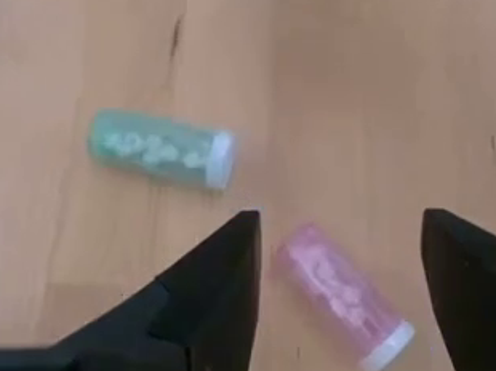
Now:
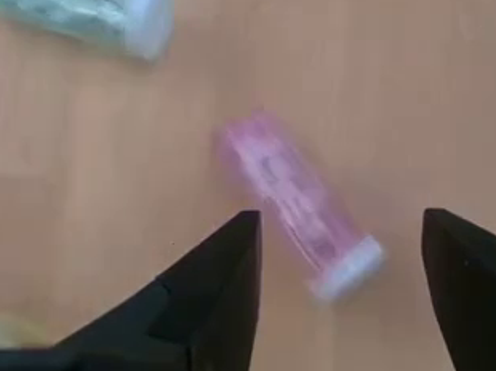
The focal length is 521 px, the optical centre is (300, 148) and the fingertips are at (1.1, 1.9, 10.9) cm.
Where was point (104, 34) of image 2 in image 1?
[183, 172]
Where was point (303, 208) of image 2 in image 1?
[348, 299]
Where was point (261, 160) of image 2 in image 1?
[314, 264]
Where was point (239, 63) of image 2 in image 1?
[288, 189]
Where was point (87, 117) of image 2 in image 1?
[171, 236]
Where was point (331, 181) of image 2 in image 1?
[368, 276]
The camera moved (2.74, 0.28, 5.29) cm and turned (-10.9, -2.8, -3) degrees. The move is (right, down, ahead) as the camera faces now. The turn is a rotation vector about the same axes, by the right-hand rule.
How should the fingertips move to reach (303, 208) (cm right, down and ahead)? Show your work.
In image 1: (348, 299)
Lens distortion: small
With the camera's turn undone = (348, 299) rotated by (10.9, 2.8, 3) degrees = (366, 199)
Parallax in x = 366 - 303 = 63 px
Pixels from centre = 366 - 300 = 66 px
Depth = (focal length × move right - pixels from centre × move ahead) / parallax = (521 × 2.74 - 66 × 5.29) / 63 = (1427.54 - 349.14) / 63 = 1078.4 / 63 = 17.1 cm
Right of the camera = (x - centre x) × depth / focal length = (303 - 300) × 17.1 / 521 = 0.1 cm
Down from the camera = (y - centre y) × depth / focal length = (208 - 148) × 17.1 / 521 = 2.0 cm
From the fingertips = (right, down, depth) - fingertips = (0.1, 2.0, 17.1) - (1.1, 1.9, 10.9) = (-1.0, 0.1, 6.2) cm
If I closed now, would that point be between the fingertips? no
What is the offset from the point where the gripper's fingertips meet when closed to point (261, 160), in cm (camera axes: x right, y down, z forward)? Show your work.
In image 1: (314, 264)
Lens distortion: small
With the camera's turn undone = (314, 264) rotated by (10.9, 2.8, 3) degrees = (336, 164)
Parallax in x = 336 - 261 = 75 px
Pixels from centre = 336 - 300 = 36 px
Depth = (focal length × move right - pixels from centre × move ahead) / parallax = (521 × 2.74 - 36 × 5.29) / 75 = (1427.54 - 190.44) / 75 = 1237.1 / 75 = 16.5 cm
Right of the camera = (x - centre x) × depth / focal length = (261 - 300) × 16.5 / 521 = -1.2 cm
Down from the camera = (y - centre y) × depth / focal length = (160 - 148) × 16.5 / 521 = 0.4 cm
From the fingertips = (right, down, depth) - fingertips = (-1.2, 0.4, 16.5) - (1.1, 1.9, 10.9) = (-2.3, -1.5, 5.6) cm
If I closed now, would that point be between the fingertips? no
